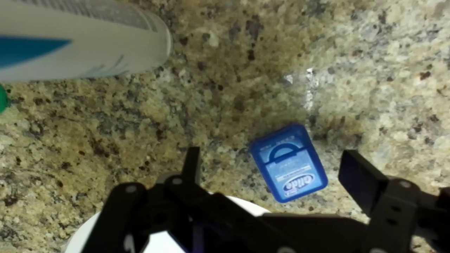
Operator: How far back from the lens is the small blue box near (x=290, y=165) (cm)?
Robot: around 17.4 centimetres
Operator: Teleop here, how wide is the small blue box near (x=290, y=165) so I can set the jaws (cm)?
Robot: around 3.9 centimetres
